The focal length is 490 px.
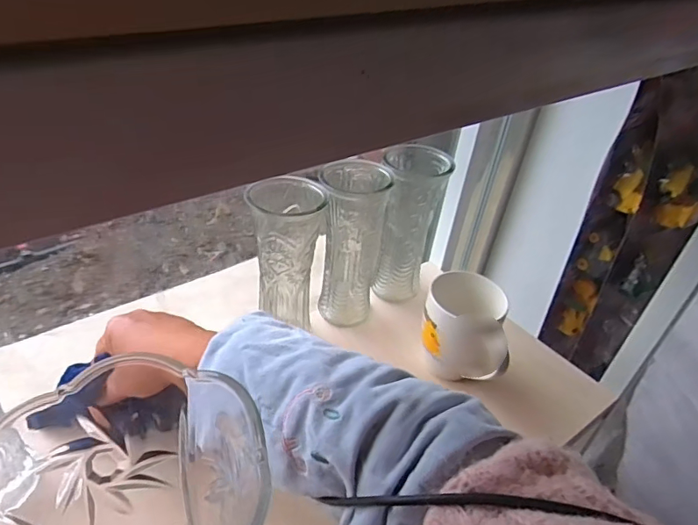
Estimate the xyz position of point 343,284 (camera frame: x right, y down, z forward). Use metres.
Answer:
(-0.007, 0.026, 0.579)

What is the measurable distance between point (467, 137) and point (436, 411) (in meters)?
0.43

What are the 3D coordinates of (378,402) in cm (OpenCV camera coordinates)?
(1.7, 8.3, 29.0)

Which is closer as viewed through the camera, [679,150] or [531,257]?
[679,150]

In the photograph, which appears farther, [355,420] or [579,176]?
[579,176]

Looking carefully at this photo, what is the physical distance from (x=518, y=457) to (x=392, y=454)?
0.07 metres

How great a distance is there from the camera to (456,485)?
9.65 inches

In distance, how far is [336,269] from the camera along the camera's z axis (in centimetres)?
57.2

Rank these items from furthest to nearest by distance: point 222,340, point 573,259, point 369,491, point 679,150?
point 573,259 → point 679,150 → point 222,340 → point 369,491

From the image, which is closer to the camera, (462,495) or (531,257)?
(462,495)

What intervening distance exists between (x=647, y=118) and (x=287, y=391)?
54.6 centimetres

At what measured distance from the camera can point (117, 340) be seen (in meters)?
0.41

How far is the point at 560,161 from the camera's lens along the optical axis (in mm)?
781

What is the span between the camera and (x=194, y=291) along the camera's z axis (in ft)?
6.29

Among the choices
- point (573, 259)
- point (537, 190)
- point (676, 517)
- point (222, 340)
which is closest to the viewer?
point (222, 340)

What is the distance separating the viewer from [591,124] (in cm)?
70.4

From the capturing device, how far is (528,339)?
0.61m

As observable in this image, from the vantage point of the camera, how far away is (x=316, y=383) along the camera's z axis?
1.023 ft

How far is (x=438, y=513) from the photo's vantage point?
0.782 feet

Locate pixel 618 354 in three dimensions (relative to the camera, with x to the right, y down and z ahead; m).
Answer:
(0.301, 0.103, 0.564)

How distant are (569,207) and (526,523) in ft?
2.20

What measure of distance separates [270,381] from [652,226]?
1.827 feet

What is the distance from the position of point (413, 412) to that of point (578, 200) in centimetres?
61.4
